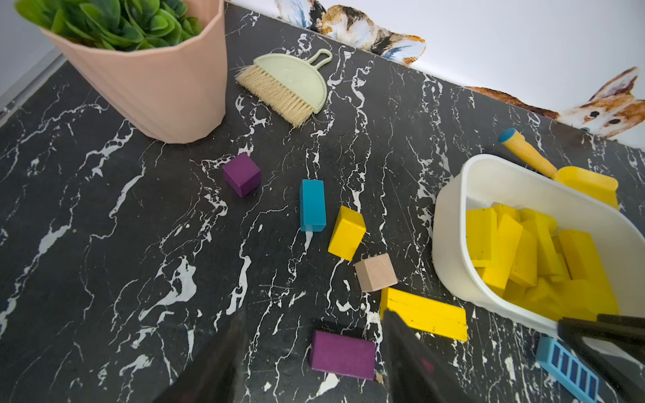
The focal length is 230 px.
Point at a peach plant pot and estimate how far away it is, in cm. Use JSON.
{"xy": [164, 86], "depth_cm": 18.6}
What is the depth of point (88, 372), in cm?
17.9
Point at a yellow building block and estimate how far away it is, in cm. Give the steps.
Position in the image: (433, 316)
Opposite edges: (380, 302), (466, 326)
Apparent size = sqrt((466 - 380)**2 + (326 - 302)**2) = 89 px
Real size ~ 9.4 cm
Depth = focal length * real size / apparent size = 230 * 9.4 / 89 = 24.3 cm
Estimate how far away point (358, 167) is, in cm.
30.6
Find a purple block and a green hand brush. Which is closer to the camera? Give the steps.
Purple block: pixel (341, 354), depth ~ 20.4 cm
Green hand brush: pixel (283, 79), depth ~ 33.2 cm
Compare the depths: 20.4 < 33.2
Answer: purple block
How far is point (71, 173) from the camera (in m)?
0.234
